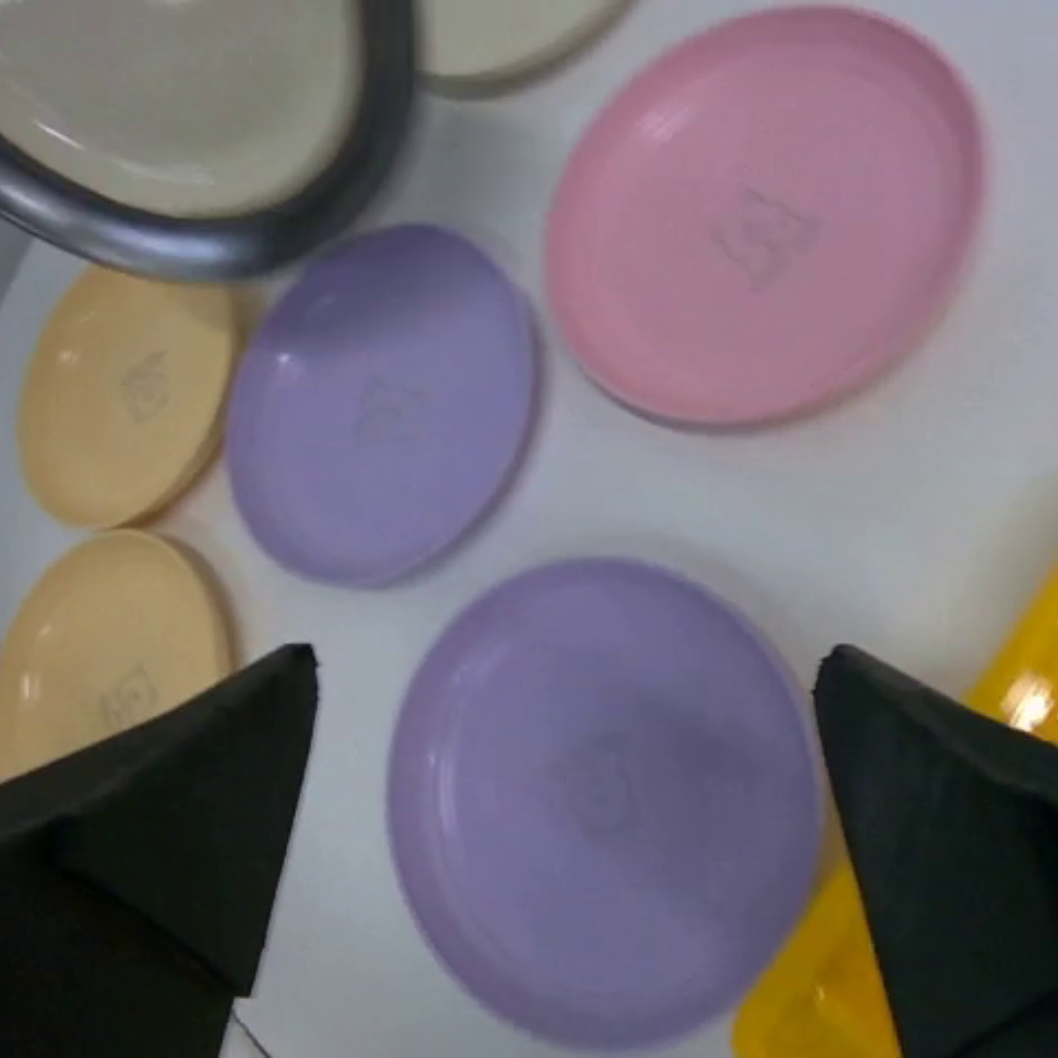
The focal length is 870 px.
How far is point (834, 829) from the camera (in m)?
0.333
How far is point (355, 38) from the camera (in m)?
0.333
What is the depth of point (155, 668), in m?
0.509
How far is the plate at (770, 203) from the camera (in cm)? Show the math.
True size ≈ 20.0 cm
Edge pixels: (553, 311), (979, 124)
Apparent size = √((979 − 553)² + (311 − 124)²) = 465 px
Depth = focal length × true size ÷ apparent size = 870 × 20.0 ÷ 465 = 37.4 cm
